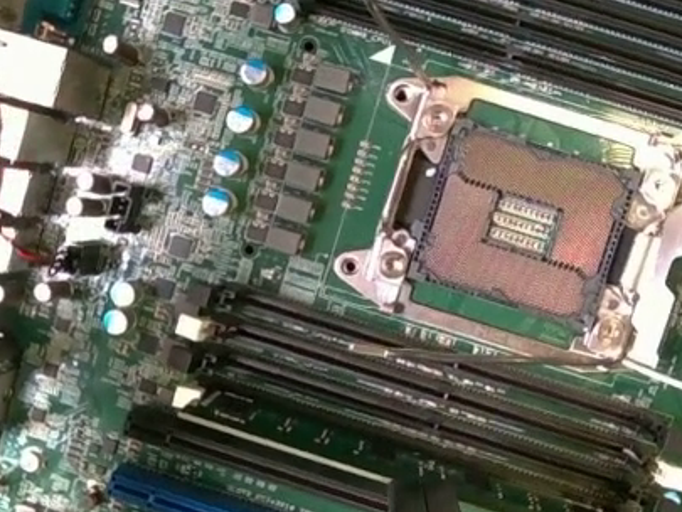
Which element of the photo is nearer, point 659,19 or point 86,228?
point 659,19

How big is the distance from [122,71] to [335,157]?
0.243ft

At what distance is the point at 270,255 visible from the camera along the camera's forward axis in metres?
0.213

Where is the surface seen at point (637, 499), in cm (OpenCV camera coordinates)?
(8.9, 7.3, 19.3)

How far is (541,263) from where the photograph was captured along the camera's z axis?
203mm

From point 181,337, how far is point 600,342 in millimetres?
131

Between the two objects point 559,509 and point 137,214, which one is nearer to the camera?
point 559,509

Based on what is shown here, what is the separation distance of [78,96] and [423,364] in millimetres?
133

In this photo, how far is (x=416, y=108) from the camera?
0.672 ft

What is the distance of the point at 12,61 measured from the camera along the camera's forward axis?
0.611ft

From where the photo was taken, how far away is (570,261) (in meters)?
0.202

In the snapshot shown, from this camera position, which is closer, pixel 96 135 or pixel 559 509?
pixel 559 509

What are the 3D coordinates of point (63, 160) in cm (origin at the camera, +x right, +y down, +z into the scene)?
(-8.9, -3.0, 21.6)

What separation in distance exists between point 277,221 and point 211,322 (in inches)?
1.48

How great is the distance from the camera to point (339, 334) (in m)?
0.208

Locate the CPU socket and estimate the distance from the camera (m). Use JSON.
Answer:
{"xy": [517, 221], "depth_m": 0.204}

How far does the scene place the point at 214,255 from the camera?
0.215 meters

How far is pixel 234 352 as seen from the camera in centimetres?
21.3
